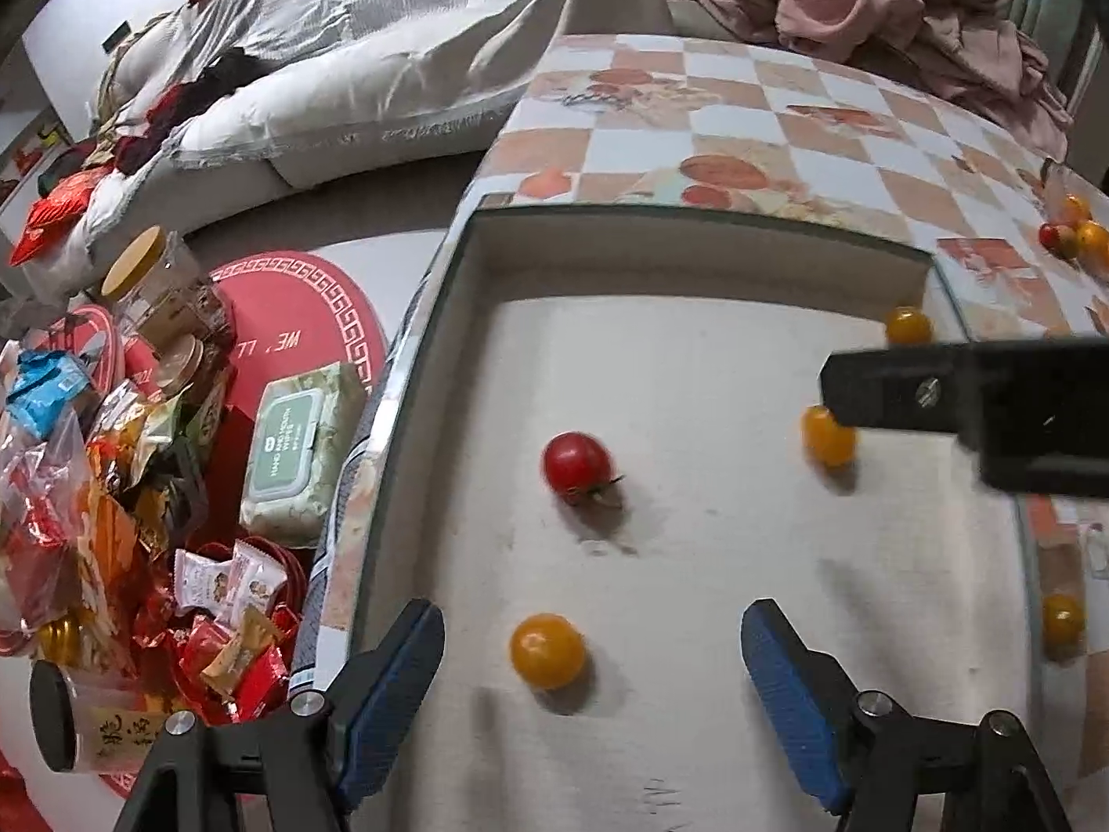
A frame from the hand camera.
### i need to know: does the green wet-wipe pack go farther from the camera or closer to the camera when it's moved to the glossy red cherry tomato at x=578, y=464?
Closer.

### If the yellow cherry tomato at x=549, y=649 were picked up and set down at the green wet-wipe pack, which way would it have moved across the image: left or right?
Left.

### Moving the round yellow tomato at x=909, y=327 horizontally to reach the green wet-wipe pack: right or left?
Left.

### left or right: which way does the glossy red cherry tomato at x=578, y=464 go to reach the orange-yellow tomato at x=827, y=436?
Right.

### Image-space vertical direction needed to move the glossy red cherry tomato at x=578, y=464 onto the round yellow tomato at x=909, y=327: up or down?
Up.

